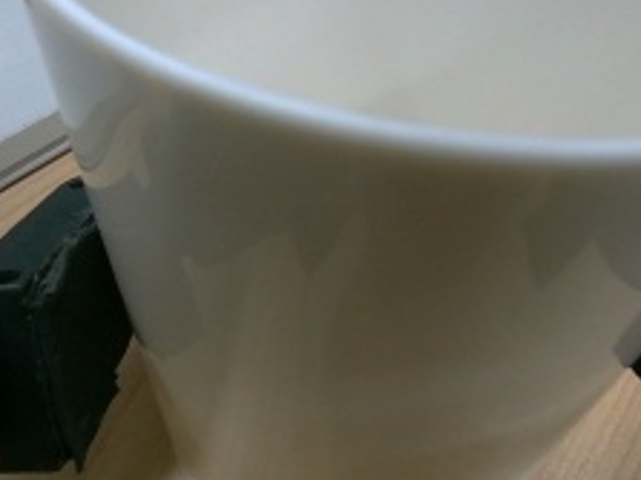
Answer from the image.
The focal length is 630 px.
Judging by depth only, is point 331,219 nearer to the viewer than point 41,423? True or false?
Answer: true
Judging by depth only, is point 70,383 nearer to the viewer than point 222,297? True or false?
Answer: false
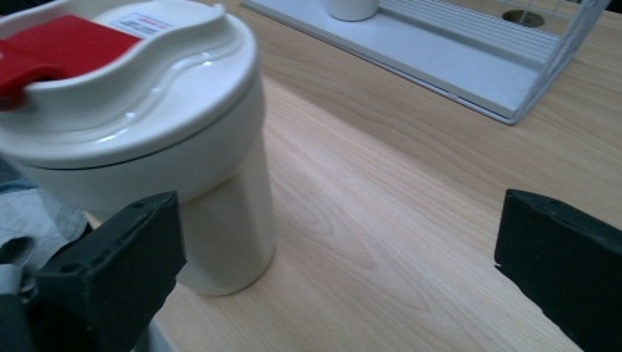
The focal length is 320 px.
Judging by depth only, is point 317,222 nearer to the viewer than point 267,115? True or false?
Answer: true
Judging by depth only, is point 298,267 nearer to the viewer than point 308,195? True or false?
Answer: true
